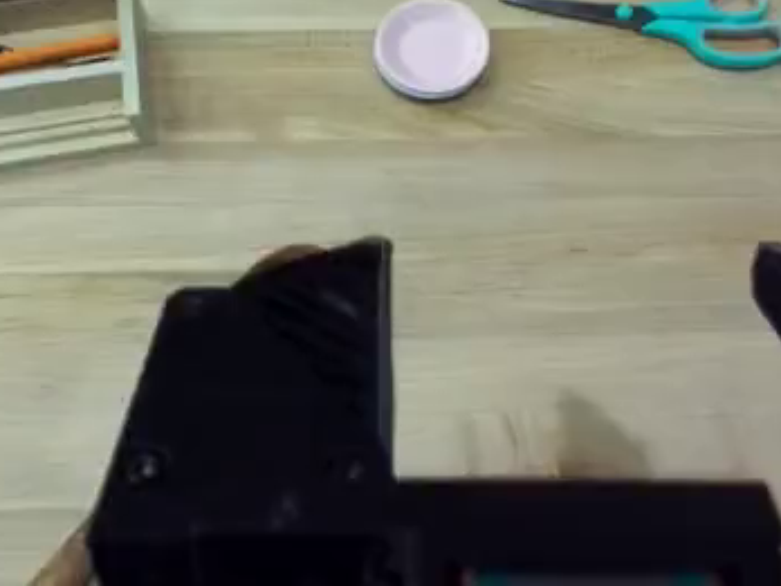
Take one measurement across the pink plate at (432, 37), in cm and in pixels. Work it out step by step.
Actual span ≈ 7.9 cm
Edges: (375, 49), (488, 49)
Apparent span = 488 − 375 = 113 px
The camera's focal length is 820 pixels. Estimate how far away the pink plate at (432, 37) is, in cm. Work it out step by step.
Distance = focal length × actual span ÷ apparent span = 820 × 7.9 ÷ 113 = 57.3 cm
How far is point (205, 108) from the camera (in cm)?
56.8
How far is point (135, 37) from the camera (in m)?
0.548
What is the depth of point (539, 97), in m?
0.574
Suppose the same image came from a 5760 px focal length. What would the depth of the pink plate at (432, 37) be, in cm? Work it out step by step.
Distance = focal length × actual span ÷ apparent span = 5760 × 7.9 ÷ 113 = 402.7 cm
